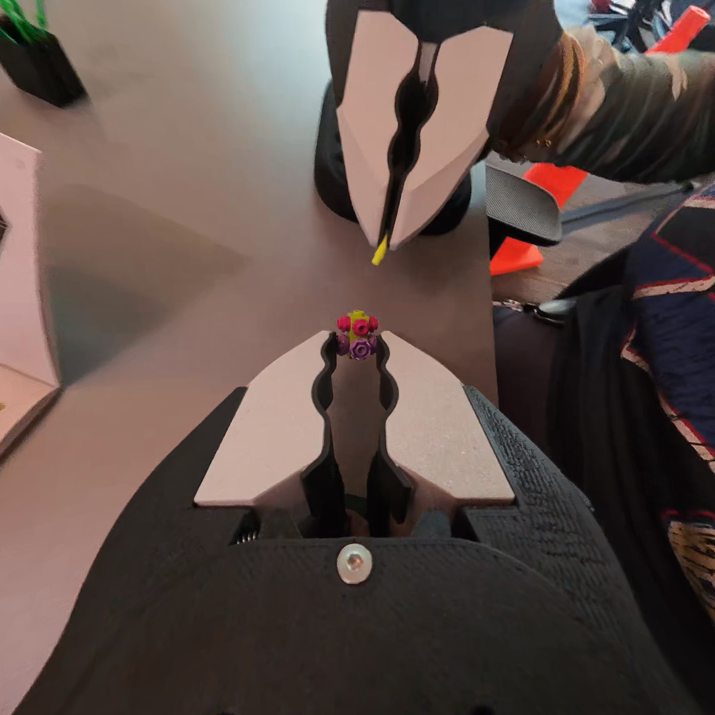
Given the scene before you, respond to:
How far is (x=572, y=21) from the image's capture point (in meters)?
2.316

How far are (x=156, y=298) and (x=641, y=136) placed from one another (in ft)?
1.054

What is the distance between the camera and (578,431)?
171 mm

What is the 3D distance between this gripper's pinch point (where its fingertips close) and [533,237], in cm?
34.1

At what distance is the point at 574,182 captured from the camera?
94.2 cm

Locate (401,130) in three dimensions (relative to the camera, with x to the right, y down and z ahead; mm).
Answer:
(17, -90, 118)

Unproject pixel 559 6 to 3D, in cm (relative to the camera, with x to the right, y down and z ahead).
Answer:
(160.5, -278.6, 237.8)

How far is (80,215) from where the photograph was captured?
0.183 meters

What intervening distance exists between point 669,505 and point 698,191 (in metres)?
0.152

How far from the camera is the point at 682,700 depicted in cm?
4.0

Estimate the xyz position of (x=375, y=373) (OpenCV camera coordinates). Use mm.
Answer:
(11, 10, 179)

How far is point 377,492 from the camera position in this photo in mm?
152

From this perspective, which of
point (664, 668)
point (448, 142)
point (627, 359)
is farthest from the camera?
point (627, 359)

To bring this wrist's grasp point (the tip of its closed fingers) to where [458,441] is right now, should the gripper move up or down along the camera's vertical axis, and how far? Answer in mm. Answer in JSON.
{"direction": "down", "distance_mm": 31}

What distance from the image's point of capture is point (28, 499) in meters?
0.127

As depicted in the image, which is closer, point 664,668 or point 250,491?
point 664,668

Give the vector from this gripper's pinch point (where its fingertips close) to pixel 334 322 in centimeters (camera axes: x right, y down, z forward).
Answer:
(-1.4, -1.2, 4.4)

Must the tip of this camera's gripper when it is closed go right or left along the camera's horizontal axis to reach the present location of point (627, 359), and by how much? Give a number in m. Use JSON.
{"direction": "right", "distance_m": 0.145}

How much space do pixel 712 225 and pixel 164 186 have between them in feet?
0.990

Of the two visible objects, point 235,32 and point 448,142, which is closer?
point 448,142

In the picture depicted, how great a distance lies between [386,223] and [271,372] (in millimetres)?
77

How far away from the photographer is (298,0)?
0.334 meters

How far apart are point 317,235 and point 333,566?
0.204 metres

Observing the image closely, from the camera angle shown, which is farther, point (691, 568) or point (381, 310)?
point (381, 310)

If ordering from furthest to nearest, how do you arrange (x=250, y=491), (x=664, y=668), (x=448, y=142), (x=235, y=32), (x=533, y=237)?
(x=533, y=237)
(x=235, y=32)
(x=448, y=142)
(x=250, y=491)
(x=664, y=668)

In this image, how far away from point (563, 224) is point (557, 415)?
63.55 inches

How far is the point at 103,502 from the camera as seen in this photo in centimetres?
13.1
